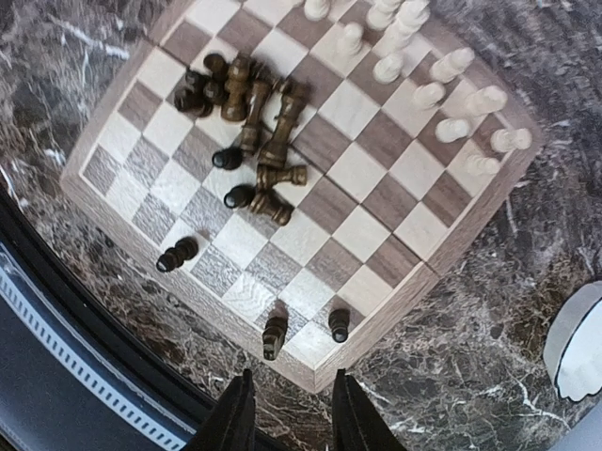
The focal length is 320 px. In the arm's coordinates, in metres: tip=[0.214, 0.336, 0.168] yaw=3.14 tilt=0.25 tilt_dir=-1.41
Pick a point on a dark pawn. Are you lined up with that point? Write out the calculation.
Dark pawn: pixel (184, 249)
Where the gripper would land: (301, 263)
Error right in the image ~ -0.080 m
Error up in the image ~ 0.012 m
Image right, in the arm's axes = (cos(yaw), sin(yaw)) = (cos(3.14), sin(3.14)) = (-1.000, 0.002)
Image up, in the arm's axes = (-sin(yaw), cos(yaw)) = (-0.002, -1.000)
Move = error right * image right + error up * image up = -0.080 * (-1.000, 0.002) + 0.012 * (-0.002, -1.000) = (0.080, -0.012) m
Target = tip + move = (0.214, 0.336) + (0.080, -0.012) = (0.294, 0.324) m
Length of the move = sqrt(0.080**2 + (-0.012)**2) = 0.081 m
Lined up (within 0.02 m)? 0.081 >= 0.02, so no
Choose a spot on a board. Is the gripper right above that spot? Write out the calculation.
Board: pixel (389, 207)
Where the gripper would land: (301, 263)
Error right in the image ~ 0.060 m
Error up in the image ~ 0.040 m
Image right, in the arm's axes = (cos(yaw), sin(yaw)) = (cos(3.14), sin(3.14)) = (-1.000, 0.002)
Image up, in the arm's axes = (-sin(yaw), cos(yaw)) = (-0.002, -1.000)
Move = error right * image right + error up * image up = 0.060 * (-1.000, 0.002) + 0.040 * (-0.002, -1.000) = (-0.060, -0.040) m
Target = tip + move = (0.214, 0.336) + (-0.060, -0.040) = (0.154, 0.296) m
Length of the move = sqrt((-0.060)**2 + (-0.040)**2) = 0.072 m
Lined up (within 0.02 m)? 0.072 >= 0.02, so no
